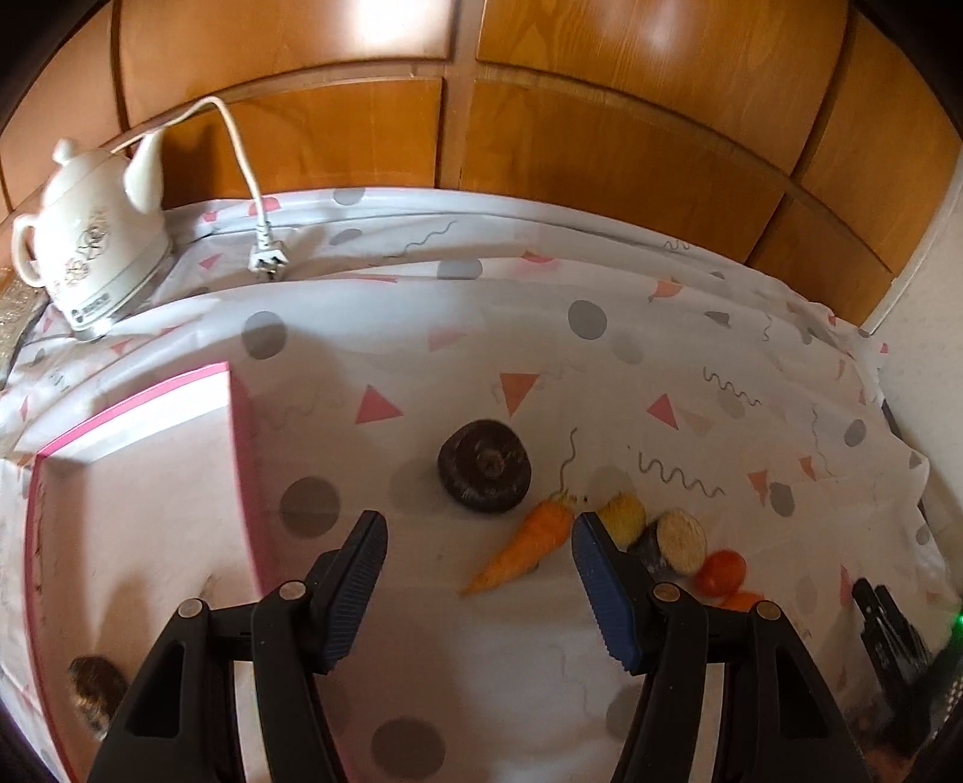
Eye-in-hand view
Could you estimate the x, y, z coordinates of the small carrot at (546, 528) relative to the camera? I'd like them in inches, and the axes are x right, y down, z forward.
(1.2, 1.9, 6.2)
